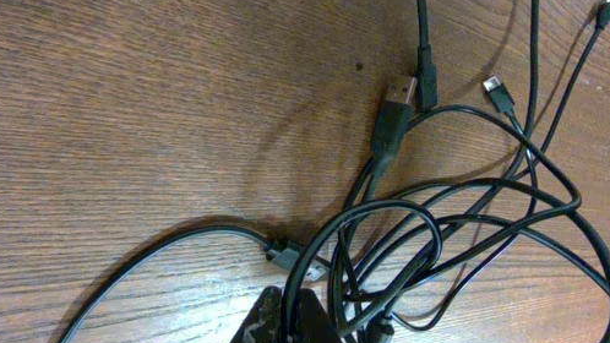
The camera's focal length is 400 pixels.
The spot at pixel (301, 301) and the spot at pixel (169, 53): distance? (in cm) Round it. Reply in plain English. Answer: Measured in 3D, the distance from the spot at pixel (301, 301) to the spot at pixel (169, 53) is 10 cm.
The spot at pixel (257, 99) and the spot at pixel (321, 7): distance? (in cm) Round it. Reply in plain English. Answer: Measured in 3D, the distance from the spot at pixel (257, 99) to the spot at pixel (321, 7) is 5 cm.
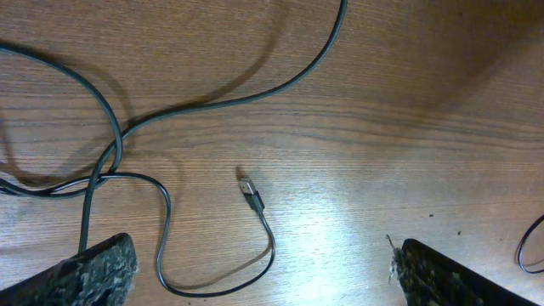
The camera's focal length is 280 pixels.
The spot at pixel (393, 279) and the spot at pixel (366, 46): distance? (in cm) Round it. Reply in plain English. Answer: Measured in 3D, the distance from the spot at pixel (393, 279) to the spot at pixel (366, 46) is 27 cm.
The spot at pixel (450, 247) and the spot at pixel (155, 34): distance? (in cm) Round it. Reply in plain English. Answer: Measured in 3D, the distance from the spot at pixel (450, 247) to the spot at pixel (155, 34) is 39 cm.
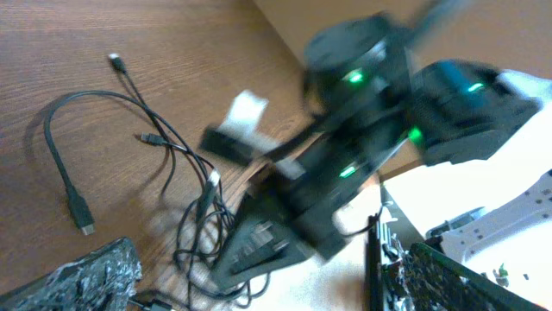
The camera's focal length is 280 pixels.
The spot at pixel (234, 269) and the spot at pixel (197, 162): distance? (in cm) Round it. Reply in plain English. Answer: Measured in 3D, the distance from the spot at pixel (234, 269) to the spot at pixel (197, 162) is 16 cm.
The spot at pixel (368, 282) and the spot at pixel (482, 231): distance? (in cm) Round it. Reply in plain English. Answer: Measured in 3D, the distance from the spot at pixel (368, 282) to the spot at pixel (482, 231) is 22 cm.
